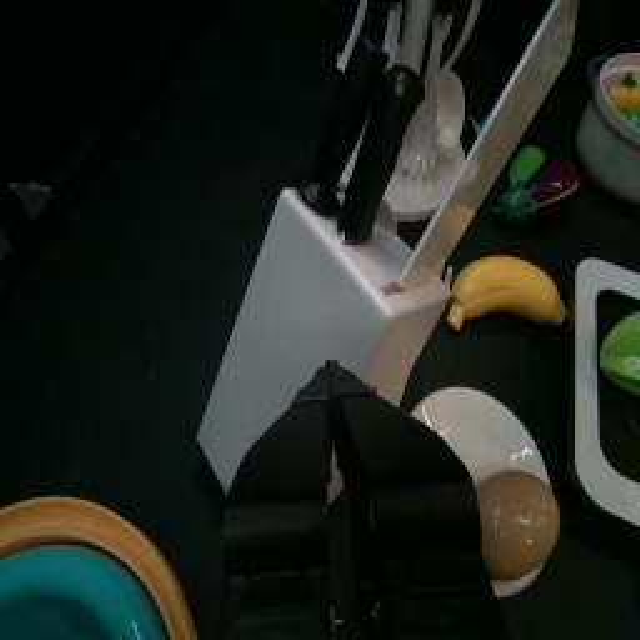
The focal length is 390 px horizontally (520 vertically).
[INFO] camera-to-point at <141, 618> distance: 11 cm.
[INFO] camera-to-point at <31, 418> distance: 26 cm.
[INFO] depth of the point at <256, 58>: 45 cm.
